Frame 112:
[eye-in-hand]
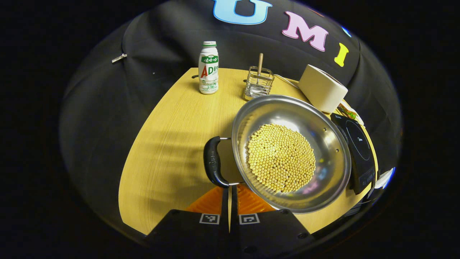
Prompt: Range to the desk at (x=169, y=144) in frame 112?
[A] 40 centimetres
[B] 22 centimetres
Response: [B]

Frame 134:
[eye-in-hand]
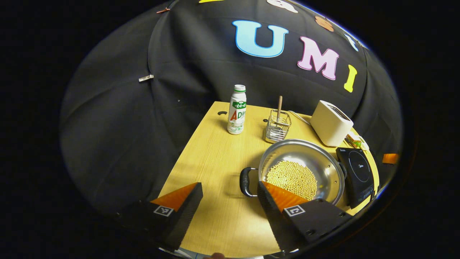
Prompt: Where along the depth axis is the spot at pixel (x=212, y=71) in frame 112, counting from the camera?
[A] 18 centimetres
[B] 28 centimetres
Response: [B]

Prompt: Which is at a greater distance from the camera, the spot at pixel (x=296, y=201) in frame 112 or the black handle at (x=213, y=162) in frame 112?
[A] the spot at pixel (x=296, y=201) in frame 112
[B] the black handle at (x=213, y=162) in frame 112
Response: [A]

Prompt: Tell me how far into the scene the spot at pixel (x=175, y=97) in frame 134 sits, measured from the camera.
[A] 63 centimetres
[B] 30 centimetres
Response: [A]

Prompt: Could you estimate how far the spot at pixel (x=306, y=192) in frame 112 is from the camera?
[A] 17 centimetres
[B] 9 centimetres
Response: [A]

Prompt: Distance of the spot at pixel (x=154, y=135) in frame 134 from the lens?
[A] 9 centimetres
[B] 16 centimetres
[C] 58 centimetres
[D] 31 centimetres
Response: [C]

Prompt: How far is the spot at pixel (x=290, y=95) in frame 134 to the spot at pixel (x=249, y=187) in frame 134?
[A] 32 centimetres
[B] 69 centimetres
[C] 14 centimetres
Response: [B]

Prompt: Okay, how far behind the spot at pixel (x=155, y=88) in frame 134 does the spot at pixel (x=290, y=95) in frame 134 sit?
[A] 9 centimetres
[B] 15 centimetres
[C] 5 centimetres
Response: [B]

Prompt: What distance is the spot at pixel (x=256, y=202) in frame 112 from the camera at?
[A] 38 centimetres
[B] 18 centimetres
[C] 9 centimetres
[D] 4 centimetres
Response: [C]

